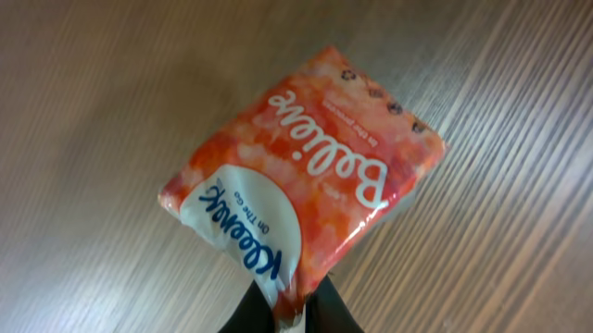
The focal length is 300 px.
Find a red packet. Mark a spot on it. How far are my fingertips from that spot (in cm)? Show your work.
Where the fingertips would meet: at (293, 276), depth ≈ 9.5 cm
Red packet: at (284, 188), depth ≈ 7.8 cm
Forward = object depth − fingertip depth = 7.8 − 9.5 = -1.7 cm
Right of the fingertips ≈ -0.2 cm
Down from the fingertips ≈ -2.9 cm
Straight-line distance = √(forward² + right² + down²) = √((-1.7)² + (-0.2)² + (-2.9)²) = 3.4 cm
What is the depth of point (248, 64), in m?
0.161
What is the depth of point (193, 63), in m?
0.155
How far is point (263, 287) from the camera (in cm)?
6.7
